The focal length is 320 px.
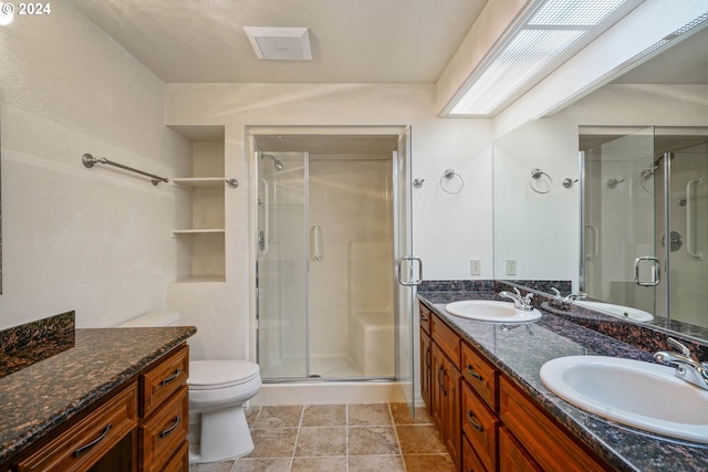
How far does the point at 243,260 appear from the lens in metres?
2.37

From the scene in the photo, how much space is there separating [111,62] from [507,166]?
2.59 meters

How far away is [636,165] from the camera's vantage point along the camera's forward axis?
1.31 metres

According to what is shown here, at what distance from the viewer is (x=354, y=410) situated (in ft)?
7.82

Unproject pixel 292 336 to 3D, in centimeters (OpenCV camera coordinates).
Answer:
(-54, 88, 277)

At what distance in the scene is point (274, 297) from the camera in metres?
2.72

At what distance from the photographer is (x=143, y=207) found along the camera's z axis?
2086 millimetres

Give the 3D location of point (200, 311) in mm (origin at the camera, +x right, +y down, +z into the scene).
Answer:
(-1144, 562, 2355)

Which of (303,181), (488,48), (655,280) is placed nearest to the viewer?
(655,280)

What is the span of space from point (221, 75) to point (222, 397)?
7.00 ft

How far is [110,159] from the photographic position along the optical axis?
5.87ft

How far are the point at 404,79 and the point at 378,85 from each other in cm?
20

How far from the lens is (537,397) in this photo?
88 centimetres

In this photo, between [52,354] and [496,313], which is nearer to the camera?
[52,354]

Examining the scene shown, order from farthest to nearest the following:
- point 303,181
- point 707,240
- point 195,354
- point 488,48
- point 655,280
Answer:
1. point 303,181
2. point 195,354
3. point 488,48
4. point 655,280
5. point 707,240

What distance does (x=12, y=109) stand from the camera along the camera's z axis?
1279 millimetres

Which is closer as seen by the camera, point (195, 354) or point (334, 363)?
point (195, 354)

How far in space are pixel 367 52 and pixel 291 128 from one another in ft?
2.62

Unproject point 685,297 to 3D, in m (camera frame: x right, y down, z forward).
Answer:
(1.16, 0.22, 1.11)

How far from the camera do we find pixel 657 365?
3.32ft

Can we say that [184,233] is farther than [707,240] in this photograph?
Yes

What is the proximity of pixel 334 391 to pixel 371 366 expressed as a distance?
38 centimetres

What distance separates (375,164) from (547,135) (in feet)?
5.63
